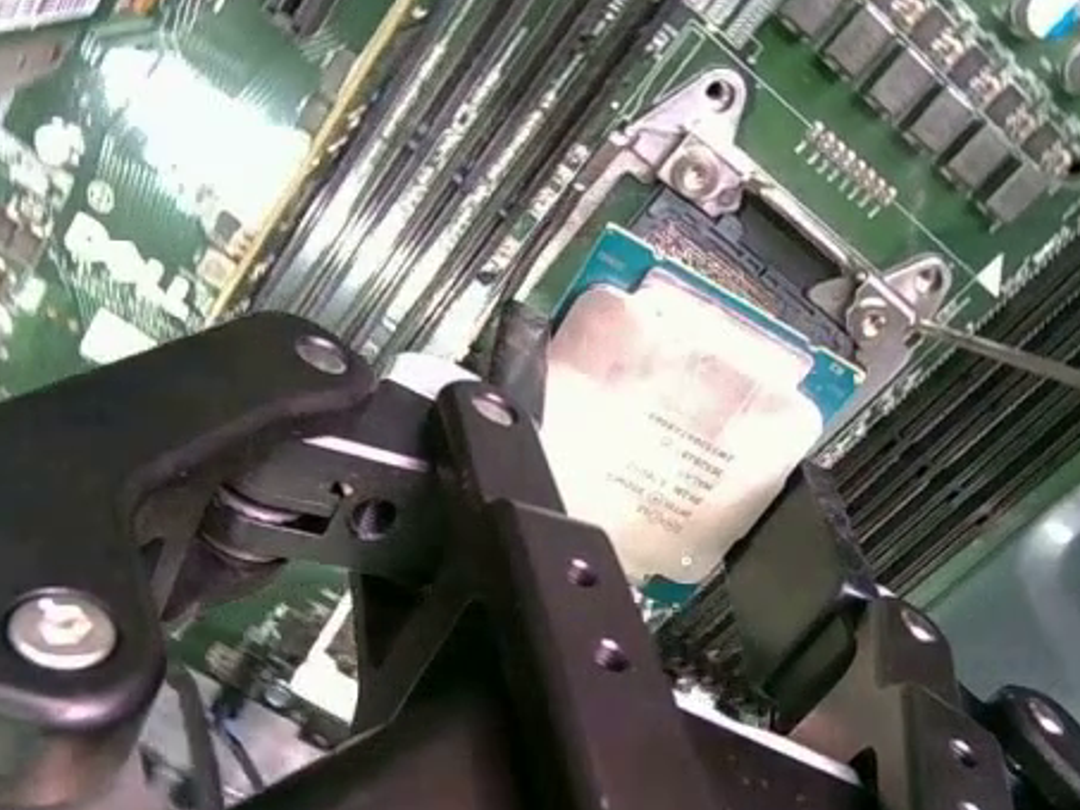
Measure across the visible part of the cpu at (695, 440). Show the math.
Physical size ≈ 4.4 cm
Edges: (546, 346), (778, 492)
Apparent size = √((778 − 546)² + (492 − 346)²) = 274 px
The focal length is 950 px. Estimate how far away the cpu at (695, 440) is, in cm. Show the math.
Depth = focal length × physical size ÷ apparent size = 950 × 4.4 ÷ 274 = 15.3 cm
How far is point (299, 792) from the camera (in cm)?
6.6
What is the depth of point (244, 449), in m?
0.09
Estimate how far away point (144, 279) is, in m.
0.19
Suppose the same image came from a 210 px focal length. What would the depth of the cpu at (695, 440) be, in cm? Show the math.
Depth = focal length × physical size ÷ apparent size = 210 × 4.4 ÷ 274 = 3.4 cm
